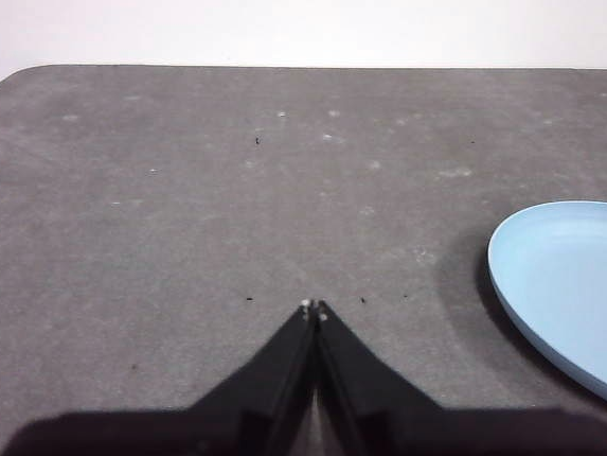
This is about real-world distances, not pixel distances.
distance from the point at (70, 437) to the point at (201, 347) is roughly 22.6 cm
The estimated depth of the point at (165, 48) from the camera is 71.8 cm.
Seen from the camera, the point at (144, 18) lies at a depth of 69.5 cm.
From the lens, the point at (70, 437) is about 5.5 cm away.
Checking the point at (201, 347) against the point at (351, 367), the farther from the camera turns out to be the point at (201, 347).
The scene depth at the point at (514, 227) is 35.1 cm.
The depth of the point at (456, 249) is 36.0 cm.
